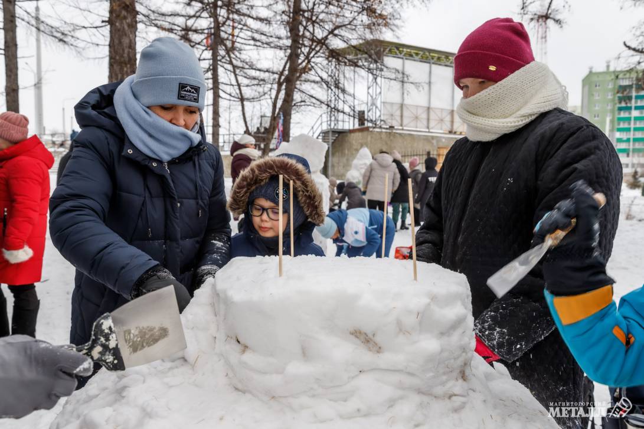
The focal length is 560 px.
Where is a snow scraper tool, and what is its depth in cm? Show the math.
Position in the image: (529, 259)
Edge pixels: (493, 290), (604, 196)
Size in pixels = sqrt((604 - 493)^2 + (290 - 196)^2) = 145 px
Physical size: about 27.5 cm
Depth = focal length * physical size / size in pixels = 560 * 27.5 / 145 = 106.2 cm
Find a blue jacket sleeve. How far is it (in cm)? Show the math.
Position in the image: (90, 219)
Edge pixels: (77, 138), (127, 297)
Size in pixels = sqrt((127 - 77)^2 + (297 - 138)^2) = 167 px
Physical size: about 39.7 cm
Depth = focal length * physical size / size in pixels = 560 * 39.7 / 167 = 133.1 cm
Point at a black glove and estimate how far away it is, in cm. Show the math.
Position in the image: (575, 245)
Edge pixels: (573, 294), (574, 183)
Size in pixels = sqrt((574 - 573)^2 + (294 - 183)^2) = 111 px
Physical size: about 21.0 cm
Depth = focal length * physical size / size in pixels = 560 * 21.0 / 111 = 105.9 cm
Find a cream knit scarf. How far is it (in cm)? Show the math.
Position in the image: (511, 102)
Edge pixels: (466, 124), (558, 80)
Size in pixels = sqrt((558 - 466)^2 + (124 - 80)^2) = 102 px
Physical size: about 27.1 cm
Depth = focal length * physical size / size in pixels = 560 * 27.1 / 102 = 148.8 cm
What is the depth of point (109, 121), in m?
1.550
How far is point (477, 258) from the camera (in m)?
1.467
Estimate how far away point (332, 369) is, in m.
0.970
